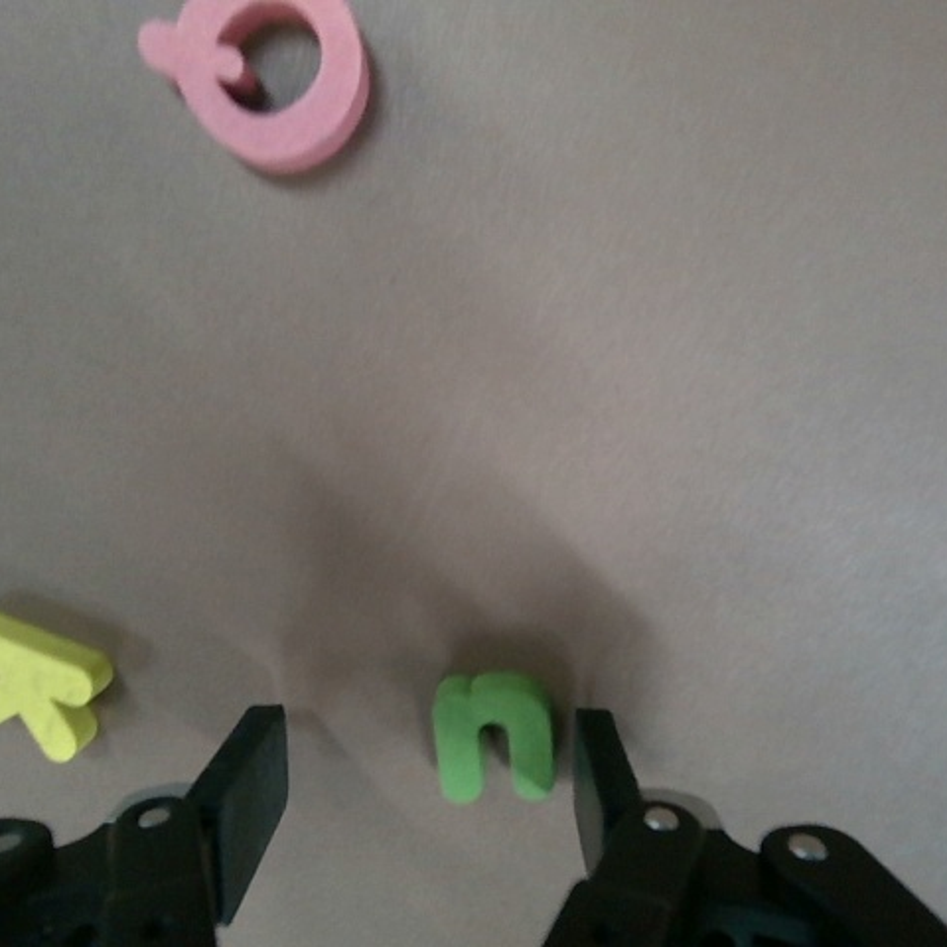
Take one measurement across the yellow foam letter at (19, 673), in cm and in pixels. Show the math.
Actual span ≈ 2.0 cm
Edge pixels: (1, 723), (37, 627)
Apparent span = sqrt((37 - 1)^2 + (723 - 627)^2) = 103 px
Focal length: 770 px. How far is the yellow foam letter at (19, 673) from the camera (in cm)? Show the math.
Depth = focal length * actual span / apparent span = 770 * 2.0 / 103 = 15.0 cm
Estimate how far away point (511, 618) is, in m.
0.150
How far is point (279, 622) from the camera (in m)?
0.153
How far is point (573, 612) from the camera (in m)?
0.149
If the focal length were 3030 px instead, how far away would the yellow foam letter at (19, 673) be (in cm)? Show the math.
Depth = focal length * actual span / apparent span = 3030 * 2.0 / 103 = 58.8 cm
